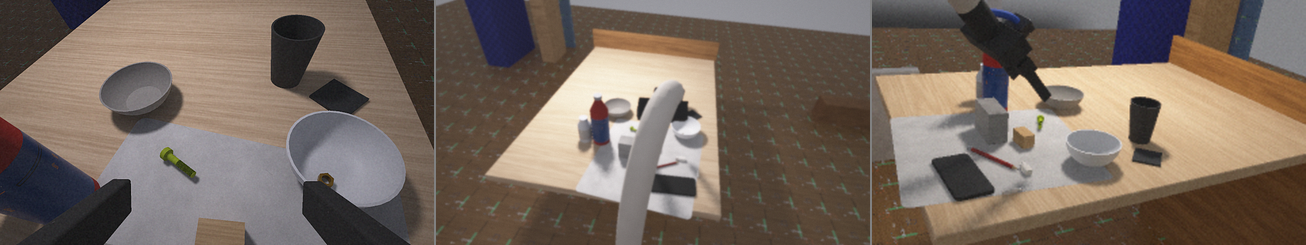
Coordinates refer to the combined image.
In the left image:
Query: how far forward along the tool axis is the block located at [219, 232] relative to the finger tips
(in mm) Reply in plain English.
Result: The fingertips would draw level with the block located at [219, 232] after a forward move of 78 mm.
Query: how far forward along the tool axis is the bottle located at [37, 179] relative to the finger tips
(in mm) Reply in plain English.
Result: The fingertips would draw level with the bottle located at [37, 179] after a forward move of 62 mm.
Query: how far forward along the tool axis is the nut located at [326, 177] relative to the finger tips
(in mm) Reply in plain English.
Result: The fingertips would draw level with the nut located at [326, 177] after a forward move of 128 mm.
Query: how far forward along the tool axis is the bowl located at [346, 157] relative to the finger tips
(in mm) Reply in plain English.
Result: The fingertips would draw level with the bowl located at [346, 157] after a forward move of 148 mm.
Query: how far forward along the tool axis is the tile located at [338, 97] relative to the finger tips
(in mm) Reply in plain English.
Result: The fingertips would draw level with the tile located at [338, 97] after a forward move of 218 mm.
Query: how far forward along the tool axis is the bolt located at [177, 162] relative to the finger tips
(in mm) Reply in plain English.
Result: The fingertips would draw level with the bolt located at [177, 162] after a forward move of 153 mm.
